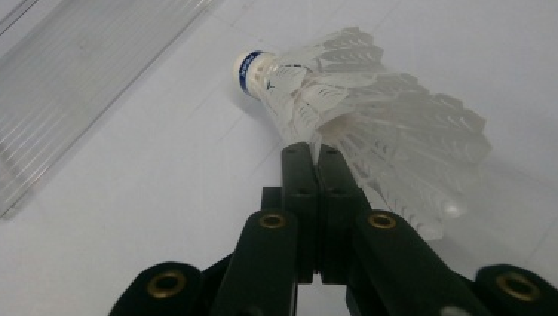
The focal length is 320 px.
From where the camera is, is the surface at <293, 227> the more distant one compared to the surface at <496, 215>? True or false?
false

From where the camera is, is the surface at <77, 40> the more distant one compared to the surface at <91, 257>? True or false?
true

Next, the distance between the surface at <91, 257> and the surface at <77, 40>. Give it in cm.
roughly 18.7cm

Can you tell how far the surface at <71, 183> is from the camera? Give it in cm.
roughly 21.0cm

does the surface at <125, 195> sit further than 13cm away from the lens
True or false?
true

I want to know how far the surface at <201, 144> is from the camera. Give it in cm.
roughly 19.2cm

